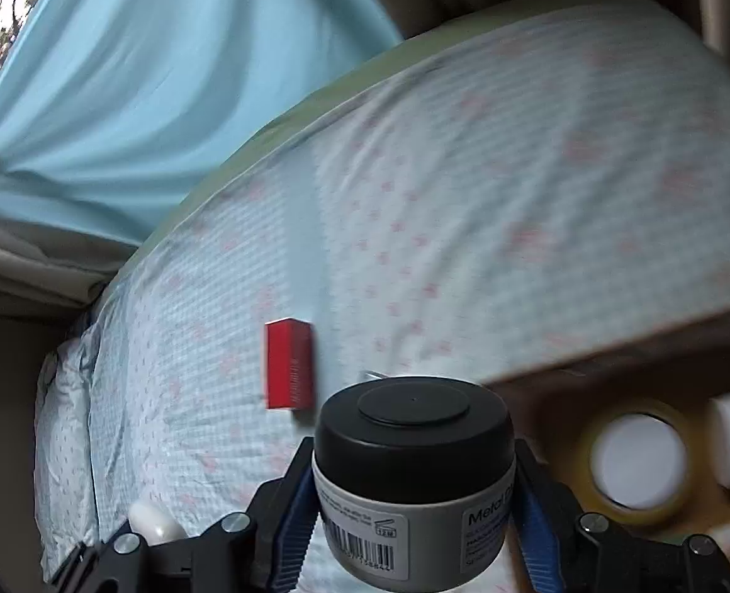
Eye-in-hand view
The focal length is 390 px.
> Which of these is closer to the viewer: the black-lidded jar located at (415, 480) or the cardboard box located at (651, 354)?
the black-lidded jar
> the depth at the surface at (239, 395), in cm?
51.2 centimetres
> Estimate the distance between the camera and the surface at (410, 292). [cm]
40.1 centimetres
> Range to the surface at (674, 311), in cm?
24.9 centimetres
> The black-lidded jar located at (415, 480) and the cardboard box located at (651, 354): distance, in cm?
23.7 centimetres
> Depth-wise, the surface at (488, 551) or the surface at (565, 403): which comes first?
the surface at (488, 551)
